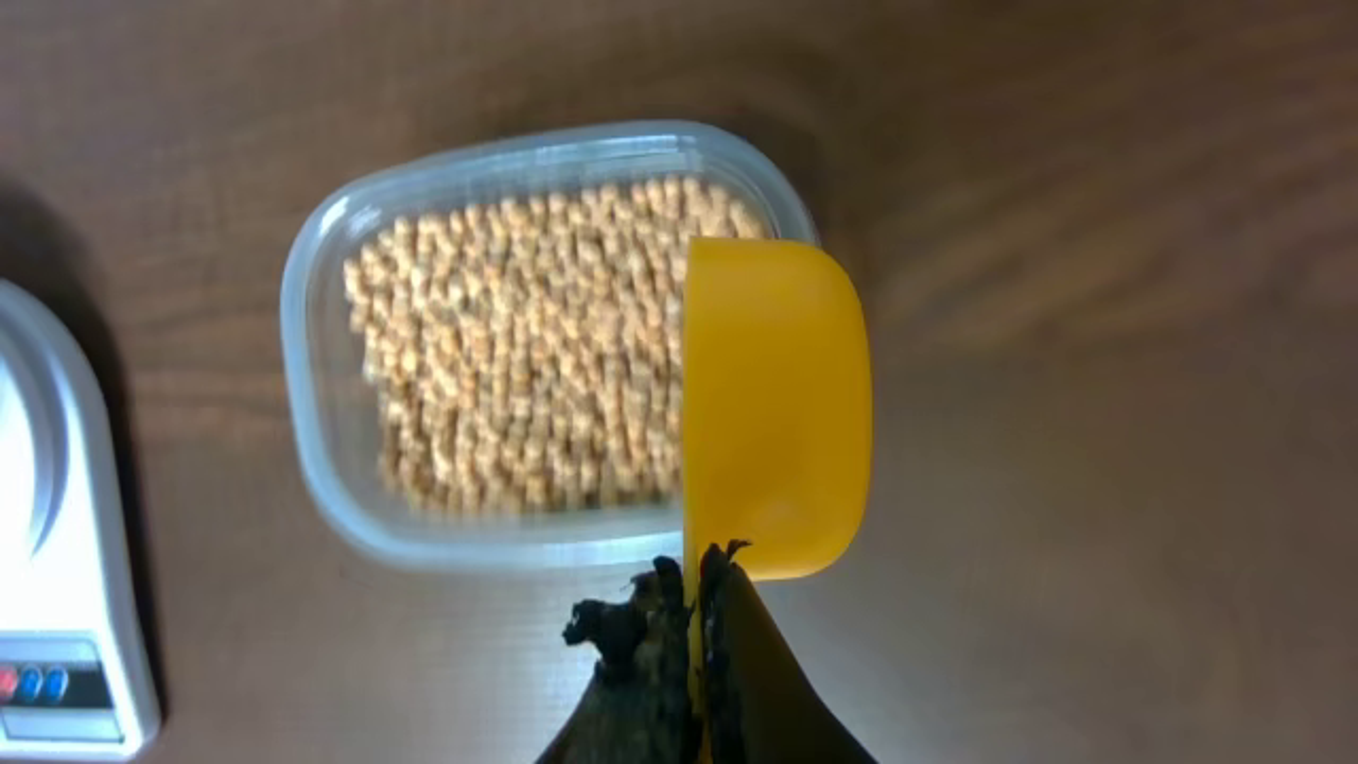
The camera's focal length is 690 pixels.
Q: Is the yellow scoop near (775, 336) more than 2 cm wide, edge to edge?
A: Yes
